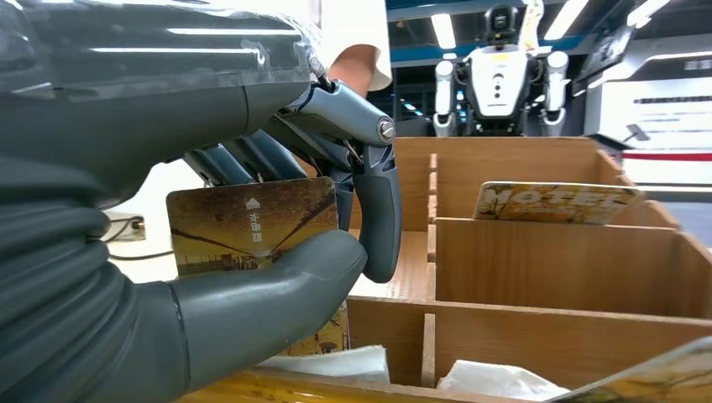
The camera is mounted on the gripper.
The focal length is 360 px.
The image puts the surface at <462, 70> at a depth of 7 feet.
